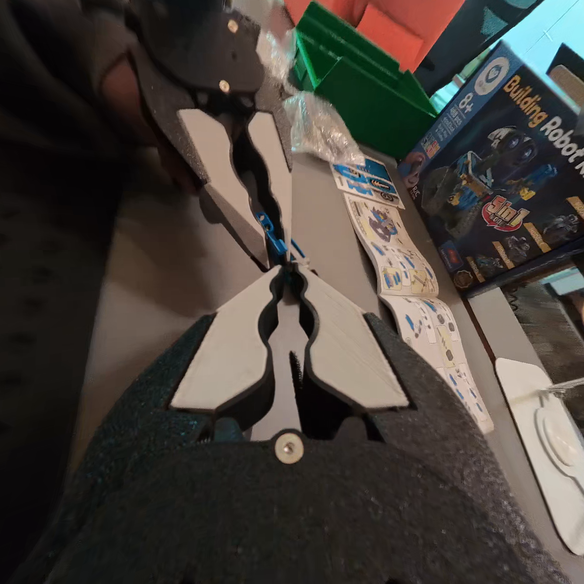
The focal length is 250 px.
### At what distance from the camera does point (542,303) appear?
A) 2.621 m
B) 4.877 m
A) 2.621 m

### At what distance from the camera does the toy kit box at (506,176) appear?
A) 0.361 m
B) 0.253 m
A) 0.361 m

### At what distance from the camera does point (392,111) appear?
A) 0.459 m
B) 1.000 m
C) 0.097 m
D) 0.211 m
A) 0.459 m

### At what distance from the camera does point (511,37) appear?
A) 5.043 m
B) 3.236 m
B) 3.236 m

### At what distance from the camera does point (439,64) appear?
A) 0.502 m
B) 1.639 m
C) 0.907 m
C) 0.907 m

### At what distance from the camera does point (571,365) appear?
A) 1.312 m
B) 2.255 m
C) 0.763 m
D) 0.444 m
B) 2.255 m

